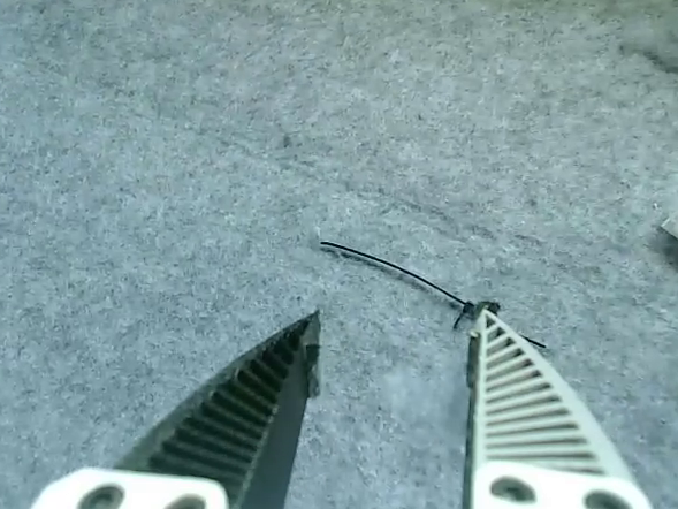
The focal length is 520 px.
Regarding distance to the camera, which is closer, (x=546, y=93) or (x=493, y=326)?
(x=493, y=326)

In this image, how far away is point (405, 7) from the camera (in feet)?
0.964

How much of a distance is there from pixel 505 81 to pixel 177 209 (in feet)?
0.602

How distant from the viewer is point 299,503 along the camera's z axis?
0.218m

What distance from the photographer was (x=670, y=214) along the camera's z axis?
22.7 centimetres

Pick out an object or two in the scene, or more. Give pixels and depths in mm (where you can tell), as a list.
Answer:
- carpet (141,127): 303 mm
- cable tie (469,308)

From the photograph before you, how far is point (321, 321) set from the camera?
0.796ft

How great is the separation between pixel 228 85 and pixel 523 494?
0.907 feet

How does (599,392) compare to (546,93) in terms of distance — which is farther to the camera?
(546,93)

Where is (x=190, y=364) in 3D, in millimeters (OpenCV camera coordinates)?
(-71, 52, 248)

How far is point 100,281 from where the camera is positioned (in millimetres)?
274

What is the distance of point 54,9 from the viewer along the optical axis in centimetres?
35.4

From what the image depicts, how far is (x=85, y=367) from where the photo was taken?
258 mm

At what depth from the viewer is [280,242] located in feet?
0.856

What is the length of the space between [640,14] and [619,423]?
0.200 meters

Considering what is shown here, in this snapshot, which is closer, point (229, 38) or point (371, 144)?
point (371, 144)

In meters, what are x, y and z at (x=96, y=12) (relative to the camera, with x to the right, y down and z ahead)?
(-0.162, -0.161, 0.345)

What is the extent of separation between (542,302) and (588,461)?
0.151 metres
